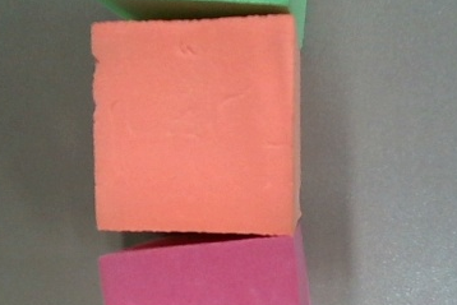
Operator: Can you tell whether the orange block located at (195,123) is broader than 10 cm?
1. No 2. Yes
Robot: 1.
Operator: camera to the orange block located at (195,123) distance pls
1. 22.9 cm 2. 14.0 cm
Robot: 2.
